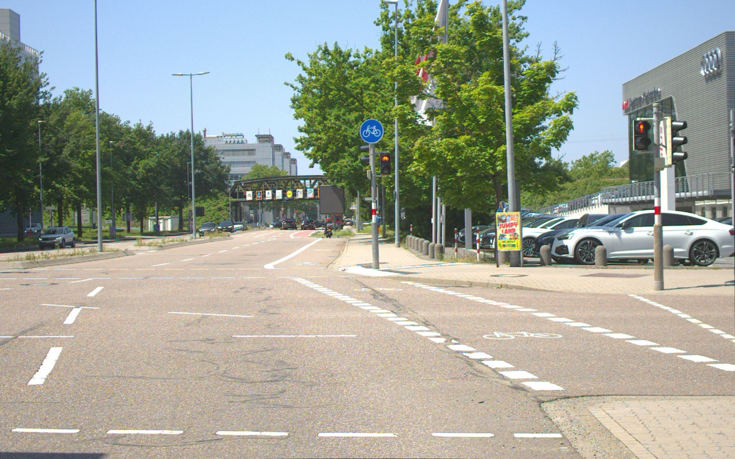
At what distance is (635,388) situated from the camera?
10.9m

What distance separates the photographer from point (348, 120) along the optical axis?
63.4 m

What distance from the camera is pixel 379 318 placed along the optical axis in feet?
57.0

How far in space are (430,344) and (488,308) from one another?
15.9 feet

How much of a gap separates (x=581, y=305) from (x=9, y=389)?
1082 centimetres

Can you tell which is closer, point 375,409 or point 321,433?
point 321,433

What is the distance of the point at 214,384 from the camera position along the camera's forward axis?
35.9 ft

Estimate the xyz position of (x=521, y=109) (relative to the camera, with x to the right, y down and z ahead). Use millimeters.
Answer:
(3592, -2625, 30105)

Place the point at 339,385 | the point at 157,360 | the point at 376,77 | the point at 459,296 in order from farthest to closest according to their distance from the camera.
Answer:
1. the point at 376,77
2. the point at 459,296
3. the point at 157,360
4. the point at 339,385

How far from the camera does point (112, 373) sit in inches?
463

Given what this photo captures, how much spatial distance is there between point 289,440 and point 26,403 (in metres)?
2.60

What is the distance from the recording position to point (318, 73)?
67.3m

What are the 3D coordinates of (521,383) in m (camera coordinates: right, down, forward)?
(1.32, 1.34, 11.11)

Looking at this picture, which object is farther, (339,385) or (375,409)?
(339,385)

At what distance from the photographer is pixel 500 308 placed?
749 inches

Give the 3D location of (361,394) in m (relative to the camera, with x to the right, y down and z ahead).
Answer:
(-0.03, 1.35, 10.50)

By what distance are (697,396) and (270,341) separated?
18.2 ft

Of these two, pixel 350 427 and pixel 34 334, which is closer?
pixel 350 427

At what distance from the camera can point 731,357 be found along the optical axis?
1285cm

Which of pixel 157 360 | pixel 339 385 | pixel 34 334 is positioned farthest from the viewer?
pixel 34 334

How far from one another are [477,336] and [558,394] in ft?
14.1

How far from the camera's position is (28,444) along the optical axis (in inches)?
327

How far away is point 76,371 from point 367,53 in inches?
2187
